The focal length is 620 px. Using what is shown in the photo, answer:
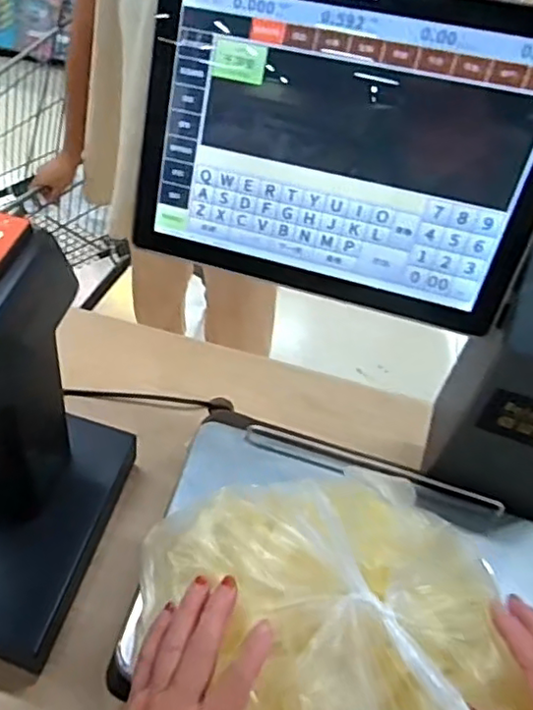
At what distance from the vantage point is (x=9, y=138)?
5.010ft

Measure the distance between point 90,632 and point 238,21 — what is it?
23.14 inches

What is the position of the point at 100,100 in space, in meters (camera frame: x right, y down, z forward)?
(-0.308, -0.474, 1.068)

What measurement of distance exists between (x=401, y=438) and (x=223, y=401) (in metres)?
0.235

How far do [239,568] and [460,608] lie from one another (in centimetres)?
15.3

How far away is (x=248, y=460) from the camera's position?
675 millimetres

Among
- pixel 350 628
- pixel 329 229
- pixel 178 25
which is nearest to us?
pixel 350 628

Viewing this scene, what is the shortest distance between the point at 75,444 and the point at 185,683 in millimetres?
343

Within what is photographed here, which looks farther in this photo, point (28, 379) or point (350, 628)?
point (28, 379)

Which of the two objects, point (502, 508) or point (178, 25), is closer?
point (178, 25)

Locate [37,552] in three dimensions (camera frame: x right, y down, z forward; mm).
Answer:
(-231, 193, 619)

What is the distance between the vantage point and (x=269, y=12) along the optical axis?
487 mm

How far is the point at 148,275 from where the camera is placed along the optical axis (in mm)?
1457

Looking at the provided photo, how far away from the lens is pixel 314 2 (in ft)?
1.563

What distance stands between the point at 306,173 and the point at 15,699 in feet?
1.764

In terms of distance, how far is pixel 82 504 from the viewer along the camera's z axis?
661 mm

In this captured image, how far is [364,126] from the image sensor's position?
3.786ft

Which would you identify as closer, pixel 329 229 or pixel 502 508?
pixel 329 229

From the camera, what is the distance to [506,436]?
2.089ft

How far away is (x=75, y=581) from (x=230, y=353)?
1.169 ft

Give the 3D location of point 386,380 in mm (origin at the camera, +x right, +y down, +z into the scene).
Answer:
(345, 60, 1966)

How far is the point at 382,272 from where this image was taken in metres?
0.591

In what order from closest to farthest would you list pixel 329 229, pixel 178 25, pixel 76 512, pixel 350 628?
pixel 350 628 < pixel 178 25 < pixel 329 229 < pixel 76 512
